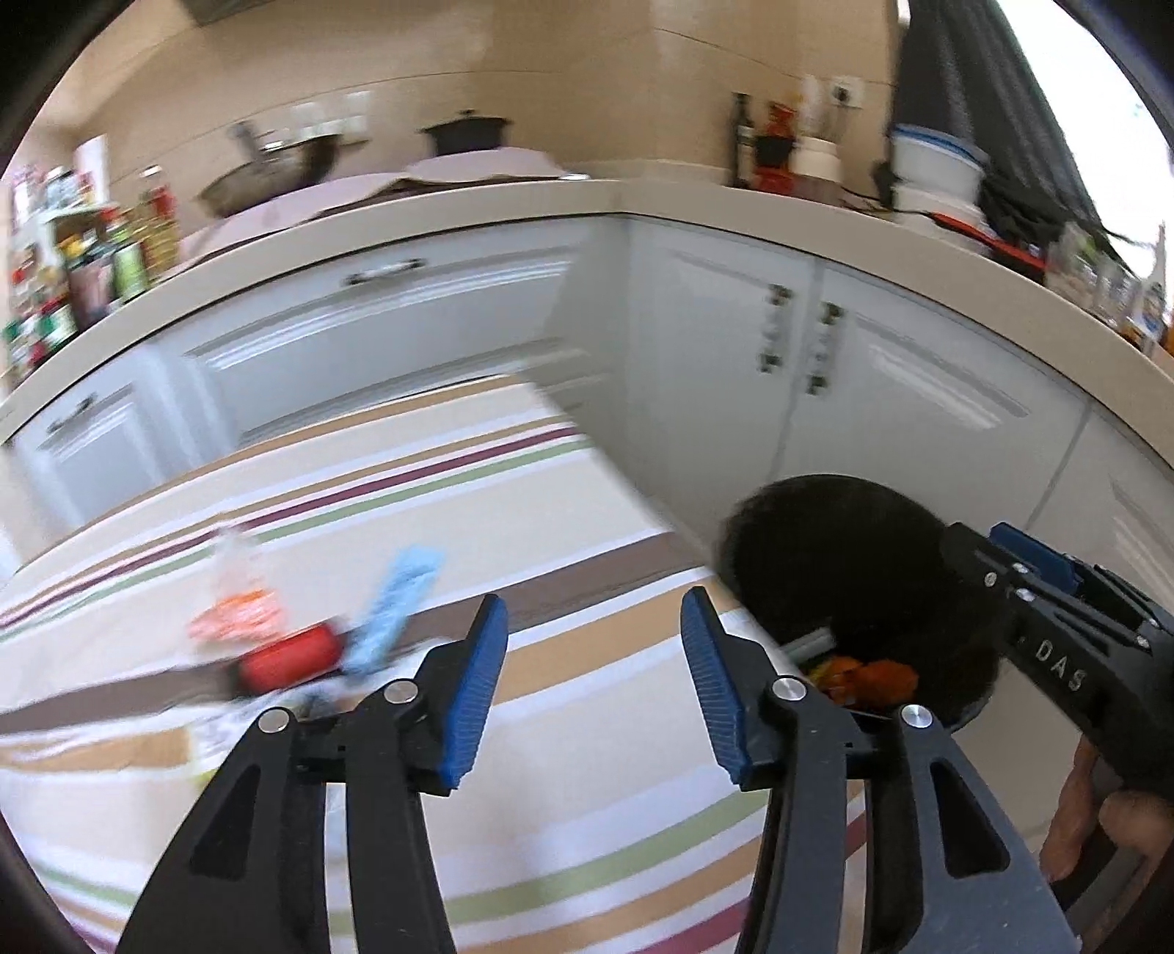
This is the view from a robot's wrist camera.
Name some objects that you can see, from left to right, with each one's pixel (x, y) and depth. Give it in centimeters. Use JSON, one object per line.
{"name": "clear orange plastic bag", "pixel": [245, 608], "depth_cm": 18.1}
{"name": "red cylindrical can", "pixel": [315, 650], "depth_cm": 16.4}
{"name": "light blue packet", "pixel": [411, 576], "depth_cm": 21.6}
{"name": "black cooking pot", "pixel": [472, 131], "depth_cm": 66.0}
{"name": "dark glass bottle", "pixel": [742, 130], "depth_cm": 67.2}
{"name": "black trash bin", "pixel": [858, 559], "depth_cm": 41.4}

